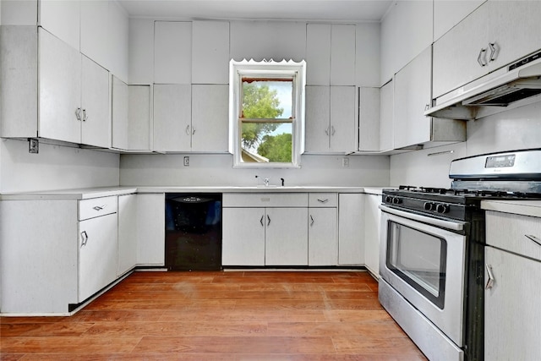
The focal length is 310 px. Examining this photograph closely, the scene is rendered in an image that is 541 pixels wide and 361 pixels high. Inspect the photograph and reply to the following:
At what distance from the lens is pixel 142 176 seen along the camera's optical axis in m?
3.71

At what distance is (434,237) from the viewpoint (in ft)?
5.59

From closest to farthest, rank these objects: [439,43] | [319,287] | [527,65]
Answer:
[527,65], [439,43], [319,287]

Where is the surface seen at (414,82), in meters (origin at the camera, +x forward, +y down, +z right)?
(2.58, -0.82, 1.20)

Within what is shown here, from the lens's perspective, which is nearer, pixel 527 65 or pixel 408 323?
pixel 527 65

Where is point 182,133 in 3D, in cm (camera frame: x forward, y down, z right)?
(344, -53, -98)

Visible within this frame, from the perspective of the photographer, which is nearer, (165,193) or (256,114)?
(165,193)

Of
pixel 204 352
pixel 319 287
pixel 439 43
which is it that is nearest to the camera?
pixel 204 352

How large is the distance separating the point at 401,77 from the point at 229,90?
70.2 inches

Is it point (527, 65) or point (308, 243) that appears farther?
point (308, 243)

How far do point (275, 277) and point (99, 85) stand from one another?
2450 mm

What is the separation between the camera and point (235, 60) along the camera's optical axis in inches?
139

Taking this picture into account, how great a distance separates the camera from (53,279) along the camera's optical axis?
216 cm

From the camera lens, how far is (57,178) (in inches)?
105

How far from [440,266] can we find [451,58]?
1.40 m

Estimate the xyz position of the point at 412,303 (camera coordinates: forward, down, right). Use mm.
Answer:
(1876, 742, 858)

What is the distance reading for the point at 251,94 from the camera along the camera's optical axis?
12.3ft

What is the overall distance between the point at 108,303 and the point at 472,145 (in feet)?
9.90

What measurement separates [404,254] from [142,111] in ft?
9.75

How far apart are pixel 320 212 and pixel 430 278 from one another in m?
1.53

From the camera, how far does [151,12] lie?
3.39 m

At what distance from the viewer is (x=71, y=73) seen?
7.99 feet

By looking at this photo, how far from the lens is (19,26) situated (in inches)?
82.4
